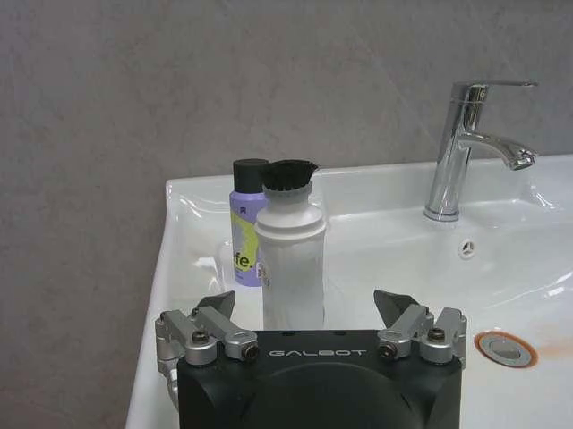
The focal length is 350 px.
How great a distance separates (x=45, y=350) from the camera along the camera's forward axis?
20.46 inches

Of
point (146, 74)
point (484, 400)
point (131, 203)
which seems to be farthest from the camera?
point (131, 203)

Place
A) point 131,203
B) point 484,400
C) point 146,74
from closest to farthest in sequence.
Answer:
point 484,400, point 146,74, point 131,203

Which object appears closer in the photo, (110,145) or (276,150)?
(110,145)

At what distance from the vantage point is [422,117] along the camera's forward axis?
54.3cm

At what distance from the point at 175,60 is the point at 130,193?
0.18m

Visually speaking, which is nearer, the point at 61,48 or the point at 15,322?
the point at 61,48

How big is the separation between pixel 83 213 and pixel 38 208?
0.05 meters

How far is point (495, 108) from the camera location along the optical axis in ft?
1.88

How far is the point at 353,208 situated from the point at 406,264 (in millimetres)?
112

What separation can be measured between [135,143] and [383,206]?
361 mm

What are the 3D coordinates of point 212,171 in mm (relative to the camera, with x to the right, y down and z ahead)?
(-104, -67, 489)

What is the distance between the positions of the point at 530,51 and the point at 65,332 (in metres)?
0.83

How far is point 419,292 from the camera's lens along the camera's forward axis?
1.566 feet

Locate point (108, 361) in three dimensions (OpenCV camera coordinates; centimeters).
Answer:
(-28.2, 22.4, 55.2)

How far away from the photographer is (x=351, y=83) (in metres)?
0.50

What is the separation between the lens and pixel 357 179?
20.53 inches

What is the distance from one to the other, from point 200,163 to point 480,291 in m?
0.43

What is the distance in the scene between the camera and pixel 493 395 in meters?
0.39

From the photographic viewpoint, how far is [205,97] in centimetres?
45.4

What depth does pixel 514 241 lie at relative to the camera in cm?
50.6

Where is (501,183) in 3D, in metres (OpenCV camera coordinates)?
(0.361, -0.060, 0.593)
